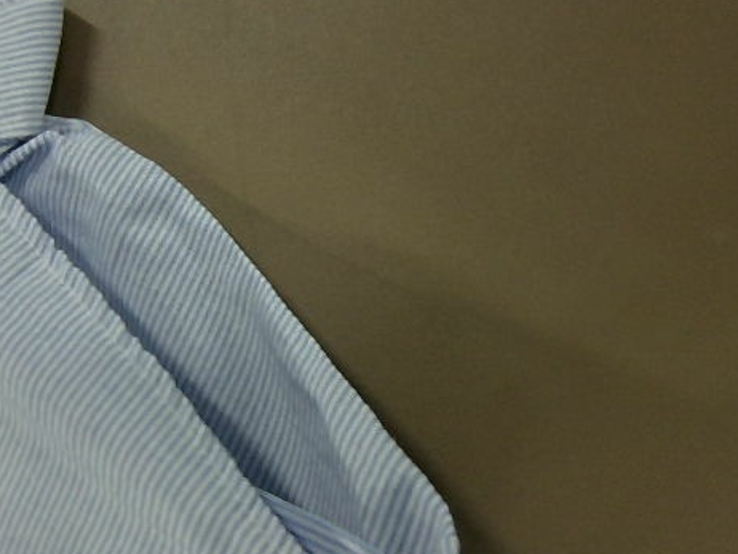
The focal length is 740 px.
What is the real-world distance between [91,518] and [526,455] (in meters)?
0.119

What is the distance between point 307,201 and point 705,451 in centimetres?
12.7

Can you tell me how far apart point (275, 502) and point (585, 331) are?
9.4cm

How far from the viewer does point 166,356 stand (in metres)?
0.213

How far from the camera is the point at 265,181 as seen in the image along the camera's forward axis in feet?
0.727

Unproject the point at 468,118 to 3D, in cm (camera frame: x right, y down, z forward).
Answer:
(2.9, -4.6, 21.3)

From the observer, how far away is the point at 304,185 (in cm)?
22.0

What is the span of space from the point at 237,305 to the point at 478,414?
7.5cm

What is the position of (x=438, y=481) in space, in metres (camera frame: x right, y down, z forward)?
(0.019, 0.057, 0.208)

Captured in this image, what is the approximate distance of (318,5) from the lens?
0.223 metres

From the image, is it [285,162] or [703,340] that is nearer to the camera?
[703,340]

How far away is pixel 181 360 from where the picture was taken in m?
0.212

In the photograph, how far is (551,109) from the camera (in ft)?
0.689

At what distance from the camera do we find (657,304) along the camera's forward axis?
0.663 ft

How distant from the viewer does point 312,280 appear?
0.712 feet

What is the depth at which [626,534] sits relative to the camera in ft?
0.655

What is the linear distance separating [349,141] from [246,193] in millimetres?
35

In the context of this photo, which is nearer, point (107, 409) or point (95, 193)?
point (107, 409)

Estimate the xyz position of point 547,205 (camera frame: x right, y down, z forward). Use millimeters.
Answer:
(49, -20, 208)

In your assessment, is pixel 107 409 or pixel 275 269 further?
pixel 275 269
